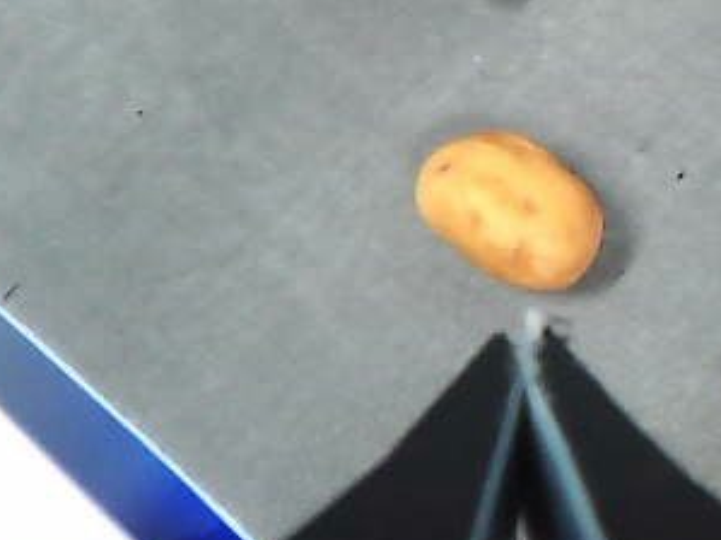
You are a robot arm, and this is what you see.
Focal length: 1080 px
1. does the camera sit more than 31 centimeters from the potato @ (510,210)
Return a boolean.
true
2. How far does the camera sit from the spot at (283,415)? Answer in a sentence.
The camera sees the spot at (283,415) at a depth of 51.0 centimeters.
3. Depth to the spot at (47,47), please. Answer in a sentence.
Measured from the camera, the spot at (47,47) is 61.7 centimeters away.
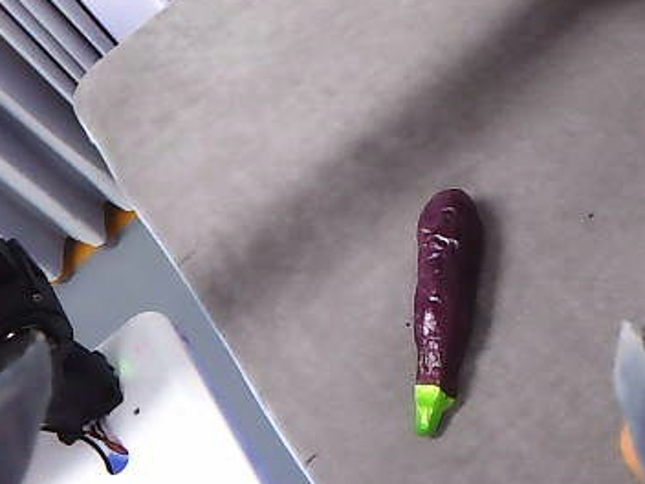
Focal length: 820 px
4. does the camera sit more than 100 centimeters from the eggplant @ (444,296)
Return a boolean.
false
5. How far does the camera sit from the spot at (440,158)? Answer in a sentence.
The camera sees the spot at (440,158) at a depth of 62.9 centimeters.
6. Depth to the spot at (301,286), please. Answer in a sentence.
Measured from the camera, the spot at (301,286) is 62.5 centimeters away.
